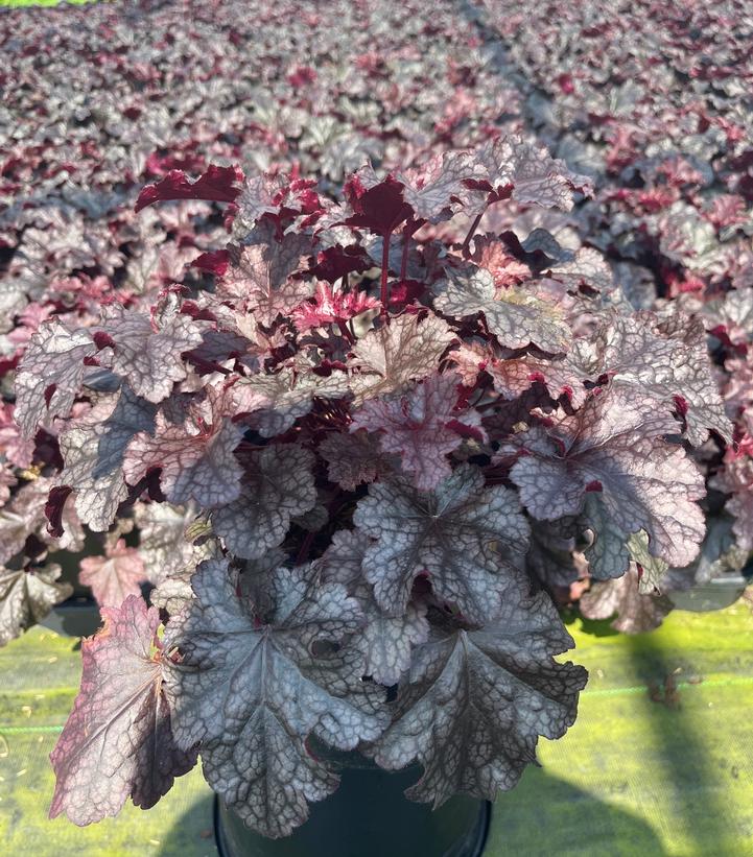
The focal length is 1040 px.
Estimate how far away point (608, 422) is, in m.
0.544
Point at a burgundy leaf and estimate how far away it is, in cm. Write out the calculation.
Location: (193, 190)
Opposite edges: (139, 195), (242, 180)
Size in the image = sqrt((242 - 139)^2 + (195 - 180)^2) = 104 px
Real size: about 6.1 cm
Depth = focal length * real size / size in the image = 1040 * 6.1 / 104 = 61.0 cm
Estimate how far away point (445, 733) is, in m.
0.545
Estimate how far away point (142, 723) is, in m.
0.545
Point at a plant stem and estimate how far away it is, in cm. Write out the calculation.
Location: (384, 271)
Opposite edges: (383, 312), (387, 232)
Size in the image = sqrt((387 - 383)^2 + (312 - 232)^2) = 80 px
Real size: about 4.6 cm
Depth = focal length * real size / size in the image = 1040 * 4.6 / 80 = 59.8 cm
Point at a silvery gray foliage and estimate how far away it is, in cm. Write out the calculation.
Location: (269, 694)
Opposite edges: (226, 563), (290, 830)
Size in the image = sqrt((290 - 226)^2 + (830 - 563)^2) = 275 px
Real size: about 13.8 cm
Depth = focal length * real size / size in the image = 1040 * 13.8 / 275 = 52.2 cm
